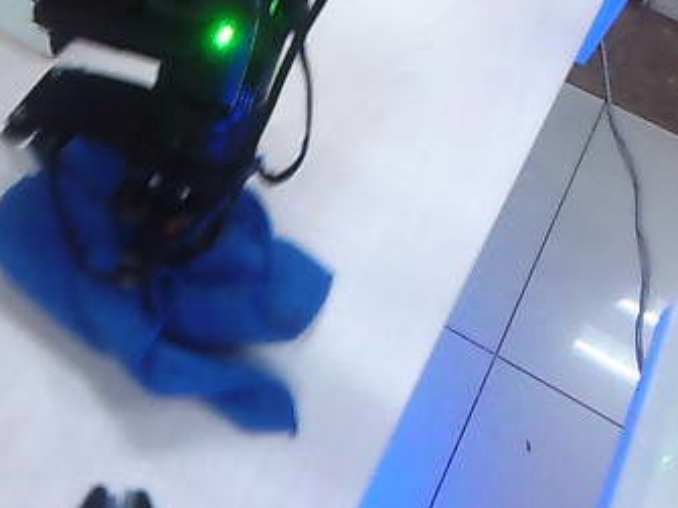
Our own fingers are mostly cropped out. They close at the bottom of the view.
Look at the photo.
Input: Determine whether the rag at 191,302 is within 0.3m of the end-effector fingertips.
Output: no
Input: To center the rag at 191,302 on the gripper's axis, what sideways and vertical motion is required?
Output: 0.003m to the left and 0.248m down
